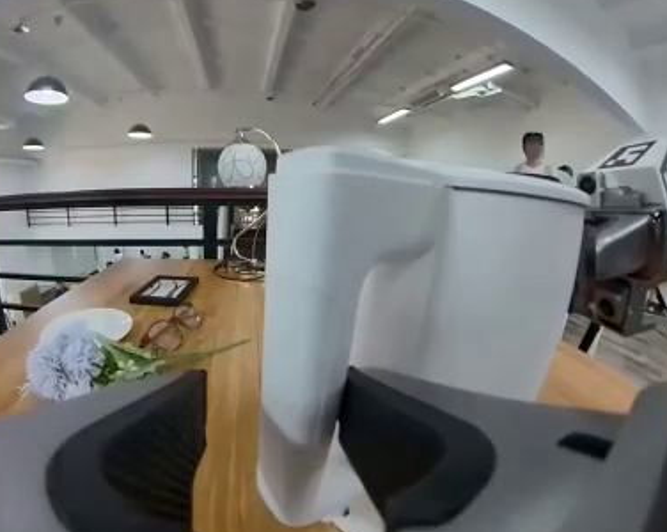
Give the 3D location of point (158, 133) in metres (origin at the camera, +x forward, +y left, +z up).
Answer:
(5.219, 4.219, 3.320)

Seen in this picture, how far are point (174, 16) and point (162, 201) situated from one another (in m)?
4.035

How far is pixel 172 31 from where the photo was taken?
286.1cm

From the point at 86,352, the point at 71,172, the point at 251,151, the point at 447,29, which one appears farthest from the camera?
the point at 71,172

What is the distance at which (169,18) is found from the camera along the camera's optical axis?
252.8 centimetres

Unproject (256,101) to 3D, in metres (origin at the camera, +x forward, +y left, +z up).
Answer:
(5.766, 1.772, 4.119)

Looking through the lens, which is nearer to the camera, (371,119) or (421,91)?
(421,91)

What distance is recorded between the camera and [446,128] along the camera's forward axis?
618.7cm

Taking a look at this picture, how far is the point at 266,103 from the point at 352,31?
3206 mm

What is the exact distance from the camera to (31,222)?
15.051ft

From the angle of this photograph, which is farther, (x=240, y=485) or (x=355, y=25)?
(x=355, y=25)

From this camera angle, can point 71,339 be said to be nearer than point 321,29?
Yes

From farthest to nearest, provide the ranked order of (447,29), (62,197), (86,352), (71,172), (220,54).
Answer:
(71,172) → (220,54) → (447,29) → (62,197) → (86,352)

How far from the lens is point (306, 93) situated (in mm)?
5802

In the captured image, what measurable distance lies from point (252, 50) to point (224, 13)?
121.2 cm

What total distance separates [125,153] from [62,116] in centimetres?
212.6

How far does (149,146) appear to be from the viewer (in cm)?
524.8

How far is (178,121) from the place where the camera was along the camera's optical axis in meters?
5.291

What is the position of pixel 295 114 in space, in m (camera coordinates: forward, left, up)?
(6.213, 0.845, 3.895)

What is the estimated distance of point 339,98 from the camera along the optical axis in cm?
600.6

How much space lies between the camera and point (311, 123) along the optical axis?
21.097 feet

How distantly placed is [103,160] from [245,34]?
15.919ft

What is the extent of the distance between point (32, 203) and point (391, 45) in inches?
199.26
